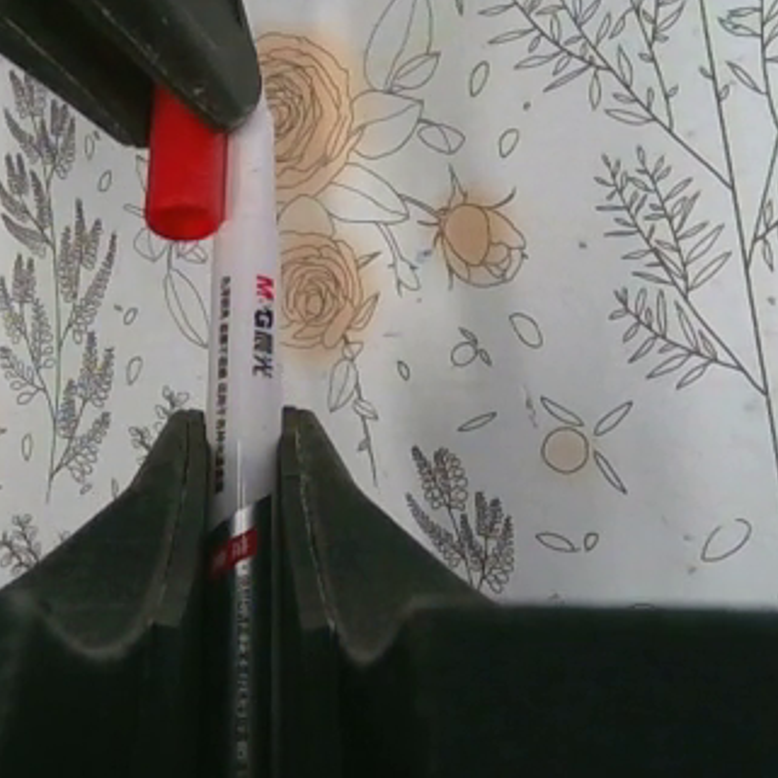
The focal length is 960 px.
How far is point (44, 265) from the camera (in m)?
0.244
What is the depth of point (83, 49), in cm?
12.9
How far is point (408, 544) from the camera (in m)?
0.090
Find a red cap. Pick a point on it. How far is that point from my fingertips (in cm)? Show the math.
Where the fingertips would meet: pixel (248, 431), depth ≈ 14.9 cm
Red cap: pixel (185, 207), depth ≈ 13.4 cm
Ahead = object depth - fingertip depth = 13.4 - 14.9 = -1.5 cm
Right of the fingertips ≈ -0.9 cm
Down from the fingertips ≈ -3.3 cm
Straight-line distance = √(ahead² + right² + down²) = √((-1.5)² + (-0.9)² + (-3.3)²) = 3.7 cm
